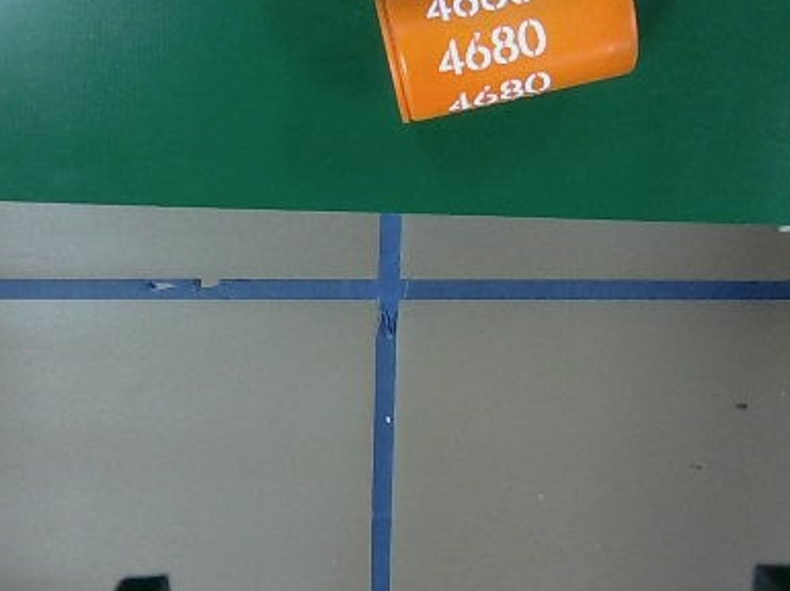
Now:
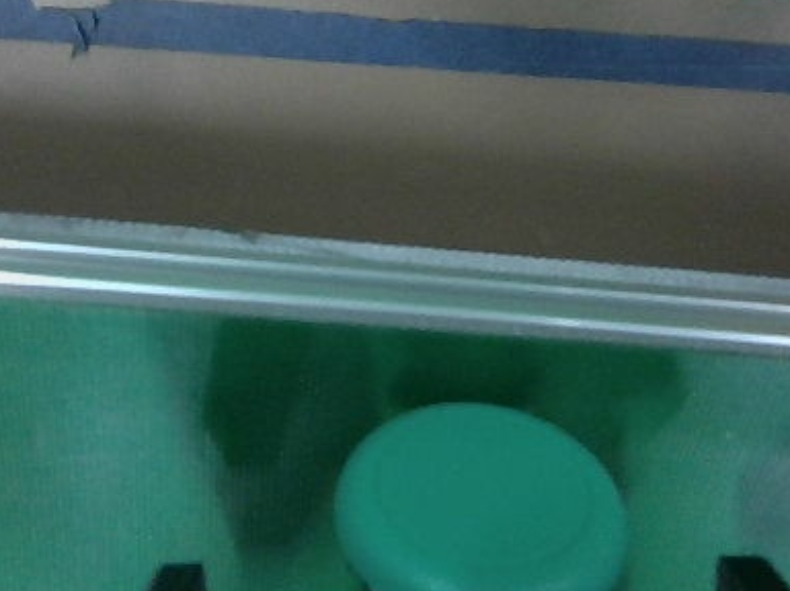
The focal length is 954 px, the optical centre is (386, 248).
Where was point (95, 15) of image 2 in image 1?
out of view
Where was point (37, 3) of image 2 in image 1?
out of view
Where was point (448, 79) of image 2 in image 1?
out of view
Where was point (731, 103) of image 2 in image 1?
out of view
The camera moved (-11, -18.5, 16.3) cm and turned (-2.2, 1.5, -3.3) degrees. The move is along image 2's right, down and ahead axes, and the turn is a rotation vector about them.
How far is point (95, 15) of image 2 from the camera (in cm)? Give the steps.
Match in image 1: out of view, so can't triangulate
Depth by eye ≈ 19.1 cm
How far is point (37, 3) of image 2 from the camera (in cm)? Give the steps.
Match in image 1: out of view, so can't triangulate
Depth by eye ≈ 19.0 cm
